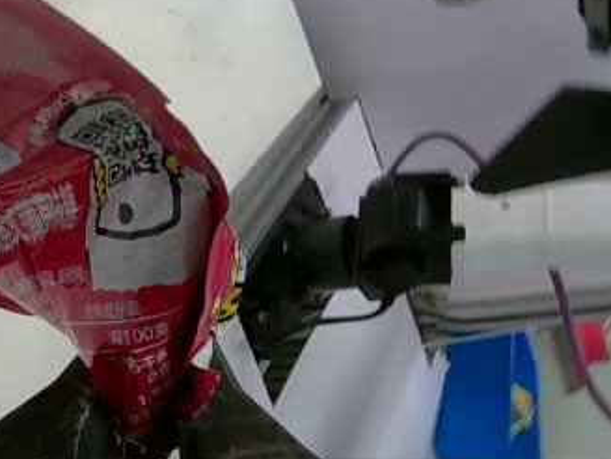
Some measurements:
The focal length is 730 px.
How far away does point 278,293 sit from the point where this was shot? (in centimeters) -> 61.0 cm
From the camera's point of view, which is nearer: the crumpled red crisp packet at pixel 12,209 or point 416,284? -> The crumpled red crisp packet at pixel 12,209
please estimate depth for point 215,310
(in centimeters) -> 11.5 cm
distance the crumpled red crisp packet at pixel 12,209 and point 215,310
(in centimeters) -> 3.6 cm
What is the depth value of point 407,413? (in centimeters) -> 87.7 cm
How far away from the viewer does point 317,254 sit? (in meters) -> 0.607 m
